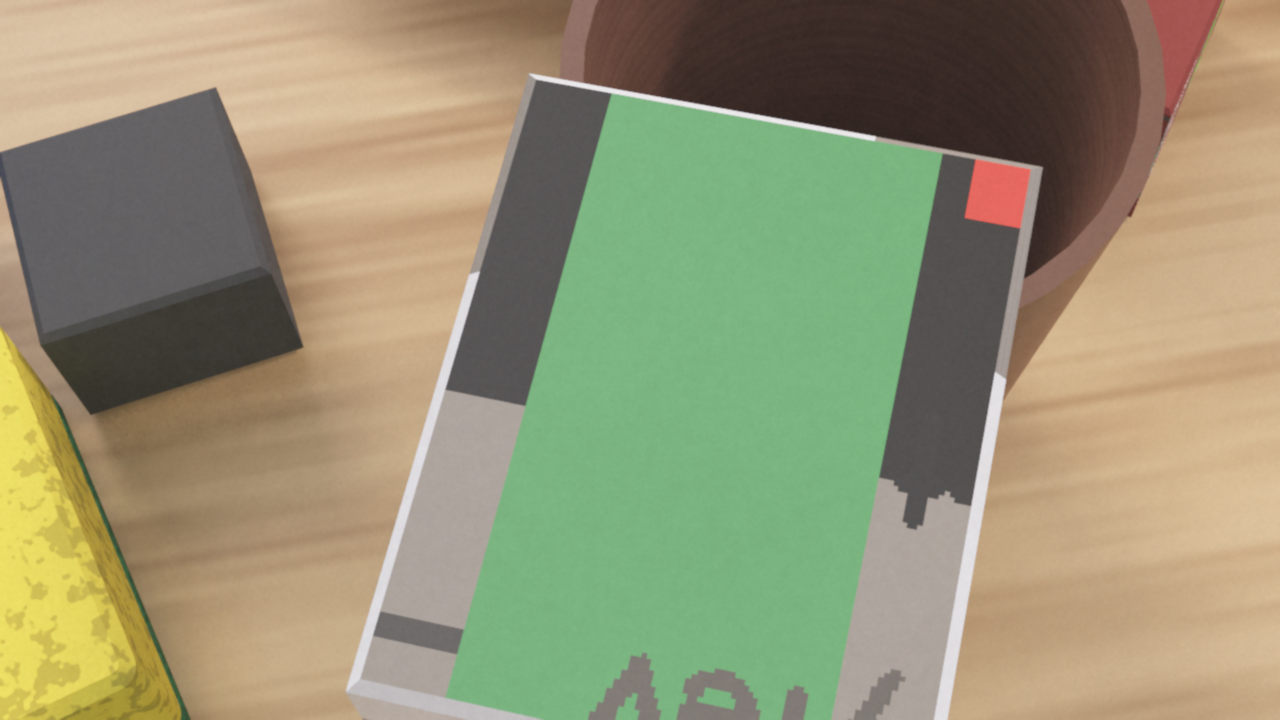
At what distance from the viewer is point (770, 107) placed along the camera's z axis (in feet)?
1.02

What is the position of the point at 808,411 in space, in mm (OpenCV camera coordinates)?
(11, 3, 128)

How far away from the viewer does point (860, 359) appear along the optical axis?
0.13 metres

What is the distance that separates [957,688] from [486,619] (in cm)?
21.1

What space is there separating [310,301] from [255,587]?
0.172 feet

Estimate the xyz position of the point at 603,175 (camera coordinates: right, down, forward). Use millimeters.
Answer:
(-2, -12, 136)

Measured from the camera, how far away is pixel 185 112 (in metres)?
0.34

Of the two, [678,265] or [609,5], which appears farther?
[609,5]

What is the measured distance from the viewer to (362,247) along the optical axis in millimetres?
359

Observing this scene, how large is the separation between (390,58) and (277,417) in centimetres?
7.4

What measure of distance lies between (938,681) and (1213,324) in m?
0.24

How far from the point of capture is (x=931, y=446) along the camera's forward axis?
0.13 meters

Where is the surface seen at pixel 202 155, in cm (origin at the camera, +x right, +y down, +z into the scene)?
(-7.2, -3.4, 33.2)

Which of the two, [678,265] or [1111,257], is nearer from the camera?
[678,265]

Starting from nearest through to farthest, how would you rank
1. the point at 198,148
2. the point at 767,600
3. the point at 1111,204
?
1. the point at 767,600
2. the point at 1111,204
3. the point at 198,148

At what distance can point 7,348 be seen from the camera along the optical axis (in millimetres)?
314

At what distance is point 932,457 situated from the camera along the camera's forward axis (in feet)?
0.42

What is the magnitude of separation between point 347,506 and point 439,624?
0.718 feet

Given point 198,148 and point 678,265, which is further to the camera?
point 198,148

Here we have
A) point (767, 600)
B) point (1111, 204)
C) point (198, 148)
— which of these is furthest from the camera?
point (198, 148)

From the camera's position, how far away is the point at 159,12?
0.38m

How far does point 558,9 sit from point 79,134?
93mm

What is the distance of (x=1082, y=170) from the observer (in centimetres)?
27.2
